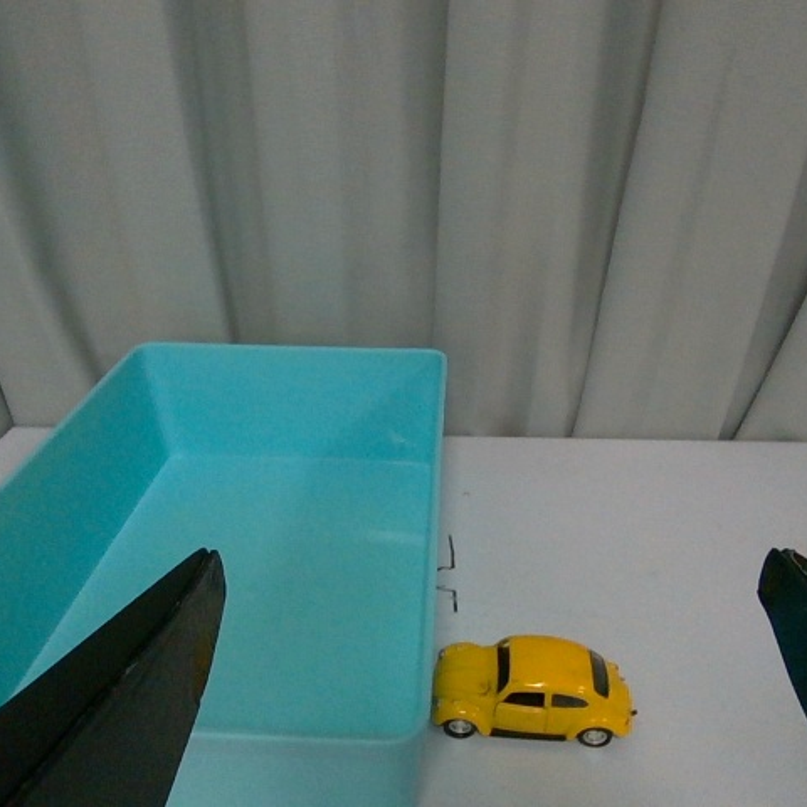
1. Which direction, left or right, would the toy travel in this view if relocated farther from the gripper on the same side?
Right.
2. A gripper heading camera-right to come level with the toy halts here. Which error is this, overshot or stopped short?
Stopped short.
